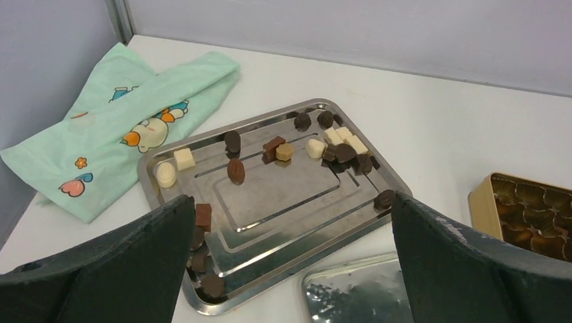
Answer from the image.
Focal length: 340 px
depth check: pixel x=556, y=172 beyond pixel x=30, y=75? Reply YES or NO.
YES.

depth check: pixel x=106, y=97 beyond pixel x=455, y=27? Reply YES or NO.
NO.

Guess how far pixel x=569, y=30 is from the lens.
637 millimetres.

